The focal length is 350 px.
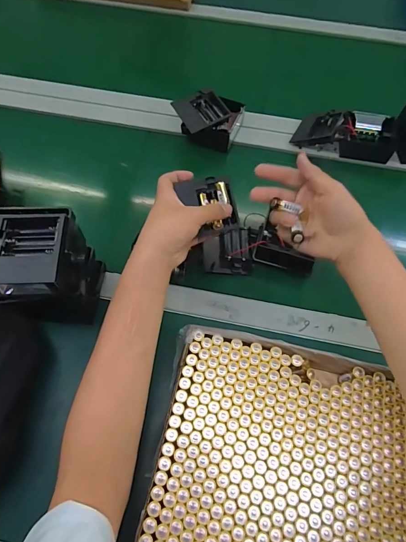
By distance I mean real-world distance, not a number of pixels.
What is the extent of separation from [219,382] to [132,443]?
4.64 inches

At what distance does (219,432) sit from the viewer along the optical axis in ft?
1.28

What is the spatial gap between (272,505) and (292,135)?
1.894ft

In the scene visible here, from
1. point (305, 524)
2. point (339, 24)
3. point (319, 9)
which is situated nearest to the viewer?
point (305, 524)

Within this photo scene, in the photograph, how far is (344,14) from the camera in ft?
3.77

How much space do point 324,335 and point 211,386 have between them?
181 millimetres

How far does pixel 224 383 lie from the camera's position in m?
0.41

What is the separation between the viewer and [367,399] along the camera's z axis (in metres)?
0.41

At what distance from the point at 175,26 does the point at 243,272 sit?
36.86 inches

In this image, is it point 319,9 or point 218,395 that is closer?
point 218,395

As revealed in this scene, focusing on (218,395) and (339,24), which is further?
(339,24)

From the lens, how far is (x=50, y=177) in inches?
37.44

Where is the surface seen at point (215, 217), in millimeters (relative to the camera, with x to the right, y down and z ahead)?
(15, -65, 430)

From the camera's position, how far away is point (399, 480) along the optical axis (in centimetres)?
37.6

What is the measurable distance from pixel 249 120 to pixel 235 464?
57.6 cm

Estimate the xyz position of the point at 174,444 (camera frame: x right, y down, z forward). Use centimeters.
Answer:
(-3.2, 19.2, 38.4)

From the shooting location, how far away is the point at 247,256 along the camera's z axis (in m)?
0.53

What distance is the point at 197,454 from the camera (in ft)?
1.25

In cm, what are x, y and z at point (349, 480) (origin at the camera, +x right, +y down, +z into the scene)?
(15.6, 22.3, 37.4)

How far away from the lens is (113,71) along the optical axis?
1149 millimetres

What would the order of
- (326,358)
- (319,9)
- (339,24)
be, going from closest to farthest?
(326,358) → (339,24) → (319,9)

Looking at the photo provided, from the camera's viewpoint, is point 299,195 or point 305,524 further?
point 299,195

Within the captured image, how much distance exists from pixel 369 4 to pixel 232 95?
0.48 m
